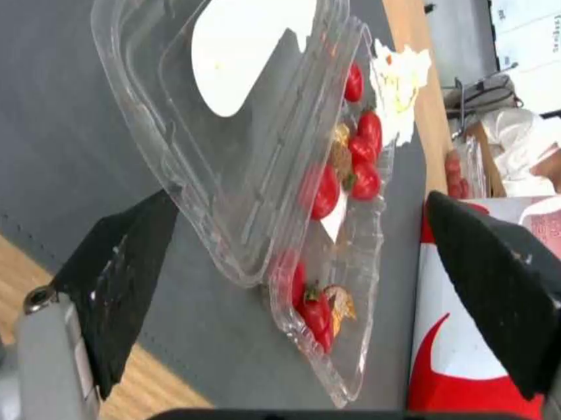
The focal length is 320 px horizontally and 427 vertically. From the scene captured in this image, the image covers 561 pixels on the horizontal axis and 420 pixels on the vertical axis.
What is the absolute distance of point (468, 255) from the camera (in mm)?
101

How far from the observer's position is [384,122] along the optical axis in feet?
1.129

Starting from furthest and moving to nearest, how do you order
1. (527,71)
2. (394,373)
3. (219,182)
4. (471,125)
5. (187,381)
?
1. (527,71)
2. (471,125)
3. (394,373)
4. (219,182)
5. (187,381)

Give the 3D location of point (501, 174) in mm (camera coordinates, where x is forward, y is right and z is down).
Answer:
(2056, 1404, -169)

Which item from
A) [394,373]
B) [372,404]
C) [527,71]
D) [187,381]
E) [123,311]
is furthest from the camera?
[527,71]

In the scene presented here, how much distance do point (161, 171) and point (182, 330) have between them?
52mm

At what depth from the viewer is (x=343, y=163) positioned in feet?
0.727

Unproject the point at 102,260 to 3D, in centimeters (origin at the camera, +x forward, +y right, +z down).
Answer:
(8.0, -4.4, 0.9)

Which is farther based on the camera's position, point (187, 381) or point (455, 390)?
point (455, 390)

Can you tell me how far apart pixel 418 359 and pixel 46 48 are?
392 millimetres

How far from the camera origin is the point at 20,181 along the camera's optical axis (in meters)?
0.097

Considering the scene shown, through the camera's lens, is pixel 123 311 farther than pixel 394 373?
No

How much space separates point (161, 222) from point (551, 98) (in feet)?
14.008

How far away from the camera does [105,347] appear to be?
7.7cm

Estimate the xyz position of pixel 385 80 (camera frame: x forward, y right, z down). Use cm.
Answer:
(35.0, 11.4, -10.6)

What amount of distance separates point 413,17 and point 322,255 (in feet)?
1.529

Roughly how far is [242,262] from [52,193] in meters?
0.088

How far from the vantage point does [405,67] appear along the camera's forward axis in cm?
36.3

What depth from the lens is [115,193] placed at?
119 millimetres

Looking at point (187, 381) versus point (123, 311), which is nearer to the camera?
point (123, 311)

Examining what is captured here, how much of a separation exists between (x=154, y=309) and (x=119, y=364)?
4.5 centimetres

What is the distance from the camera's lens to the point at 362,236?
25.5 centimetres

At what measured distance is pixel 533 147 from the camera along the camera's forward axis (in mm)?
1999
